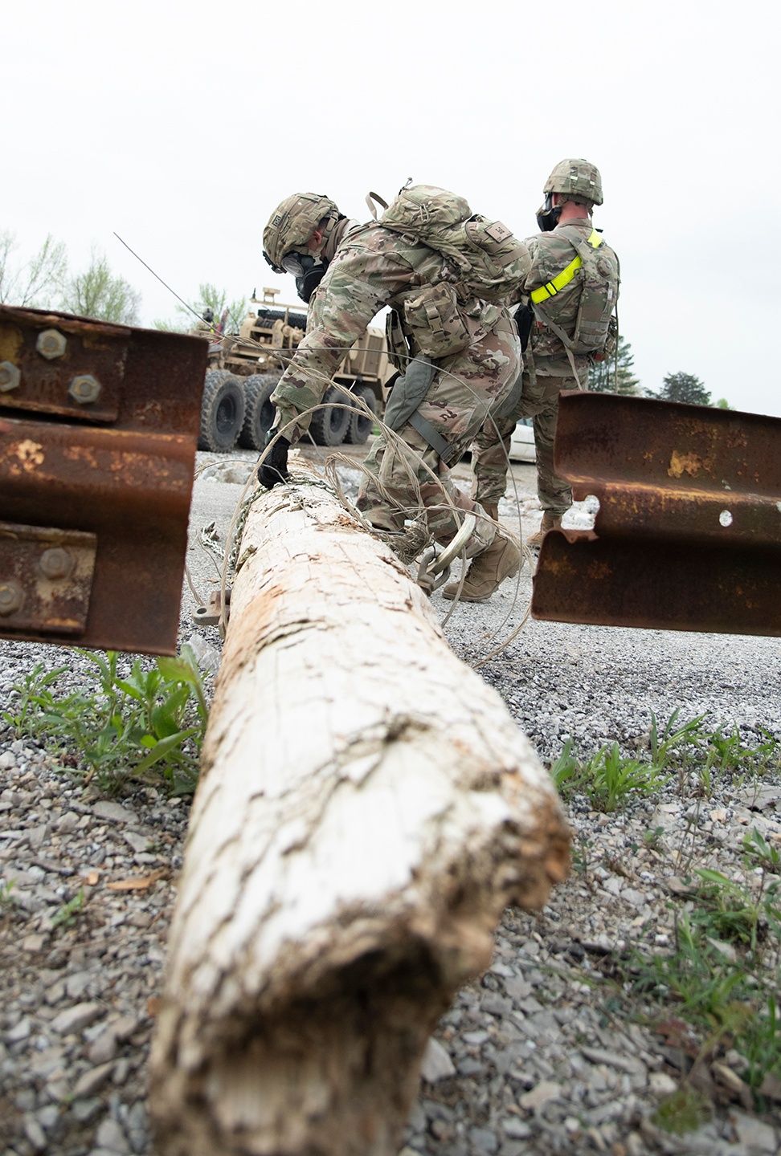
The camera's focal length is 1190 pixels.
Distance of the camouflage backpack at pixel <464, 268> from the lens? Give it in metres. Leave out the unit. 3.59
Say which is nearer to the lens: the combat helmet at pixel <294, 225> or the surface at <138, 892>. surface at <138, 892>
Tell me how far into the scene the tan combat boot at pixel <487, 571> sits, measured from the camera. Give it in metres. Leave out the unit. 4.17
